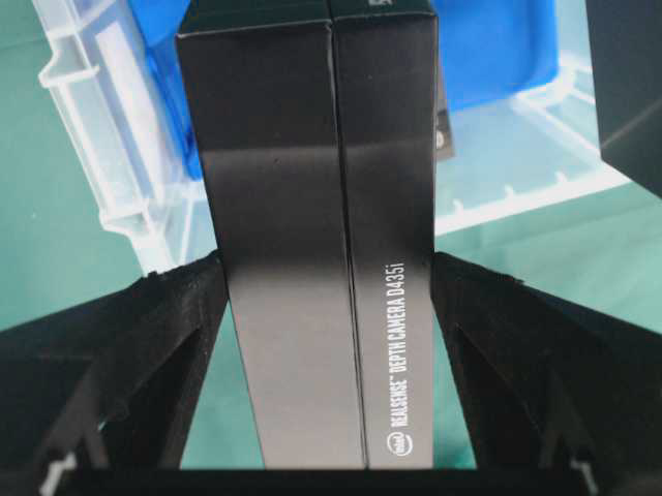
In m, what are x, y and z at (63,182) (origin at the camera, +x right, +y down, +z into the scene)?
(-0.182, -0.043, 0.465)

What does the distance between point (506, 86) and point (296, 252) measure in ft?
1.20

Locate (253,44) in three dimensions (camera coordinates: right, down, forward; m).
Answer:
(-0.013, -0.039, 0.128)

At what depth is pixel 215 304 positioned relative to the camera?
152 mm

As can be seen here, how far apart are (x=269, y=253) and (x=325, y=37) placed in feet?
0.17

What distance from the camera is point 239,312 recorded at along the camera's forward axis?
0.16 m

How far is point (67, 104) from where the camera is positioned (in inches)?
11.95

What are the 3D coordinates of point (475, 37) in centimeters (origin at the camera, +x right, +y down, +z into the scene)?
(10.7, -14.2, 45.4)

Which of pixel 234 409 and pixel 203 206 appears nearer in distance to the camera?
pixel 203 206

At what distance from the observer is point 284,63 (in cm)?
13.0

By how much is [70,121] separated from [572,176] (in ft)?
0.88

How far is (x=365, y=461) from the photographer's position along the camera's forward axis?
7.63 inches

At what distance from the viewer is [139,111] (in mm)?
360

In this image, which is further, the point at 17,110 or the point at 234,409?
the point at 234,409

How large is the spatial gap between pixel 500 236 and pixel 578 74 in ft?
0.48

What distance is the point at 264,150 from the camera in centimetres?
14.1

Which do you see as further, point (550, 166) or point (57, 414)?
point (550, 166)

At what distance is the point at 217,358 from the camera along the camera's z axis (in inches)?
21.76

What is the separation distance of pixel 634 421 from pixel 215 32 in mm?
98

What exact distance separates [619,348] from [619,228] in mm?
528

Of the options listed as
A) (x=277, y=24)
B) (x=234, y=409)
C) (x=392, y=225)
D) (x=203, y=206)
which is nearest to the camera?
(x=277, y=24)

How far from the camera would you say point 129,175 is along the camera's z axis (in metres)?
0.32

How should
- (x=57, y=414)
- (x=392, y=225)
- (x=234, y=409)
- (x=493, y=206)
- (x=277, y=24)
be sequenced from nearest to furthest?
(x=57, y=414)
(x=277, y=24)
(x=392, y=225)
(x=493, y=206)
(x=234, y=409)
